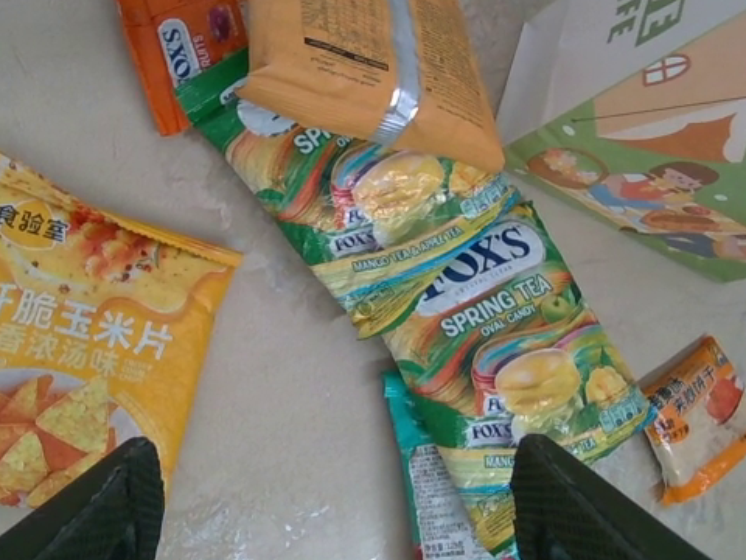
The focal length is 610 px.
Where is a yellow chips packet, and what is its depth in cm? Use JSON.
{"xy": [66, 325], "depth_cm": 28.0}
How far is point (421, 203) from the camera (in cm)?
33.0
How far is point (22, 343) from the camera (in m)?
0.28
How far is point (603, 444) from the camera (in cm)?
32.5
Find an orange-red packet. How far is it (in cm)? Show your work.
Position in the image: (709, 427)
Edges: (658, 376), (726, 473)
Size in the image = √((726 − 658)² + (473 − 376)²) = 118 px
Physical size ≈ 7.6 cm
Depth = focal length × physical size ÷ size in the image = 610 × 7.6 ÷ 118 = 39.3 cm
